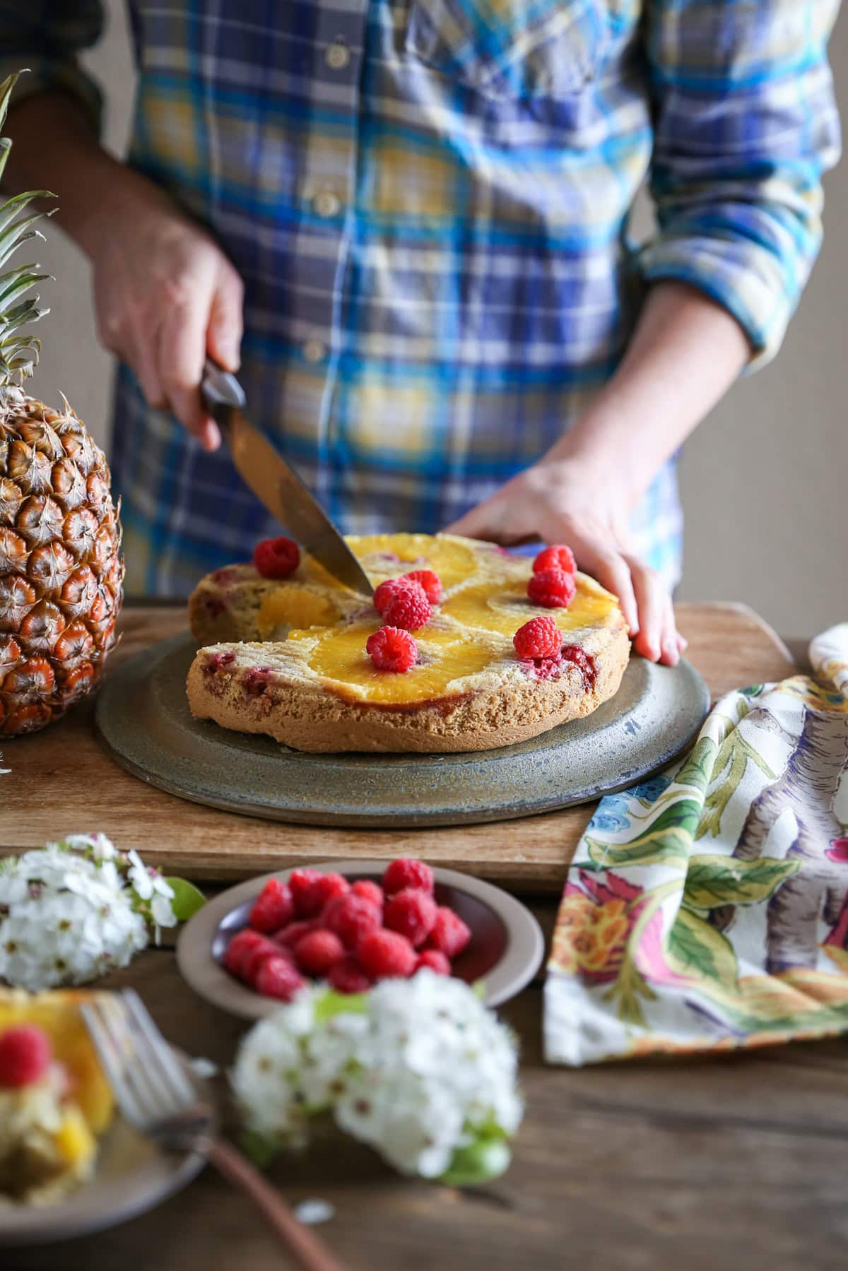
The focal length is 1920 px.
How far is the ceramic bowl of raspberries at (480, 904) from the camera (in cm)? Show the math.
Endpoints: (176, 945), (541, 929)
Physical span ≈ 13.6 cm
Apparent span = √((541 − 176)² + (945 − 929)²) = 365 px
Distance = focal length × physical span ÷ apparent span = 1920 × 13.6 ÷ 365 = 71.5 cm
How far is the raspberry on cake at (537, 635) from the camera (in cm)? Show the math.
Endpoints: (513, 637), (562, 637)
Physical span ≈ 2.3 cm
Apparent span = 562 − 513 = 49 px
Distance = focal length × physical span ÷ apparent span = 1920 × 2.3 ÷ 49 = 90.1 cm
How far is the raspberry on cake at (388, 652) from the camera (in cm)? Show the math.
Endpoints: (365, 650), (418, 650)
Physical span ≈ 2.4 cm
Apparent span = 418 − 365 = 53 px
Distance = focal length × physical span ÷ apparent span = 1920 × 2.4 ÷ 53 = 86.9 cm
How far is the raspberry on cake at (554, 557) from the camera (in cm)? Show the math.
Endpoints: (532, 565), (576, 567)
Physical span ≈ 2.3 cm
Apparent span = √((576 − 532)² + (567 − 565)²) = 44 px
Distance = focal length × physical span ÷ apparent span = 1920 × 2.3 ÷ 44 = 100.4 cm
